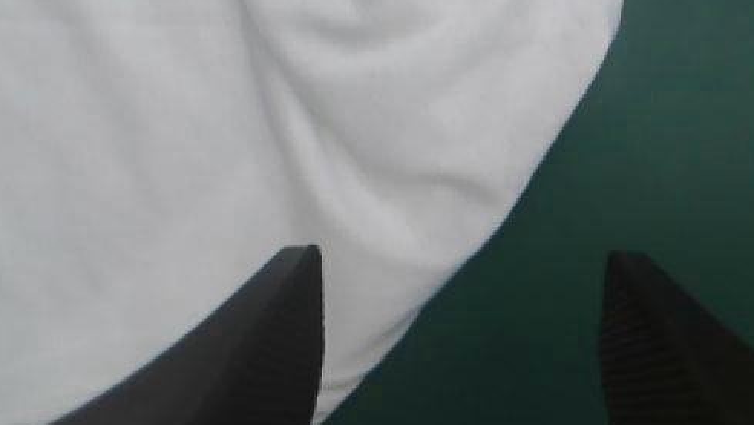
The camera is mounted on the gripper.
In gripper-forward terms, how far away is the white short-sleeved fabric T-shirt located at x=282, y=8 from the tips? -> 0.140 meters
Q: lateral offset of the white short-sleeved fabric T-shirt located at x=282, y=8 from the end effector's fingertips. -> 0.058 meters to the left
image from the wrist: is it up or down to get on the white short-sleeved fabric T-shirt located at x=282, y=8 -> up
